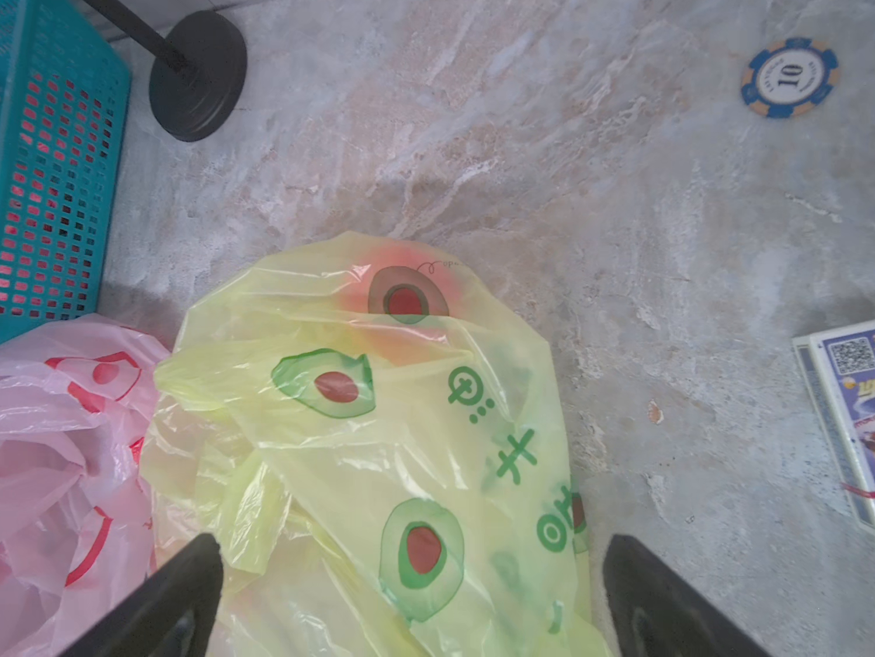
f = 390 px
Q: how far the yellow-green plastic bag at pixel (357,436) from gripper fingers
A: 77 mm.
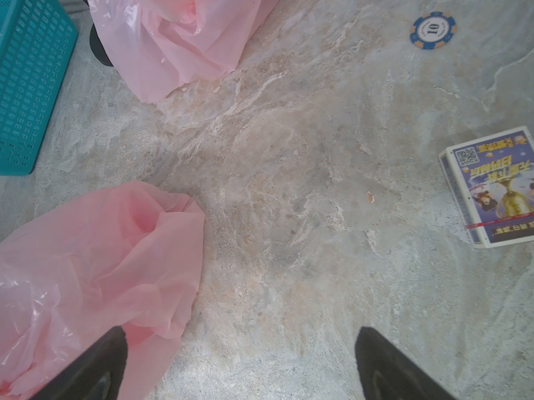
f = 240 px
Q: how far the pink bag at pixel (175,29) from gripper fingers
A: 283 mm.
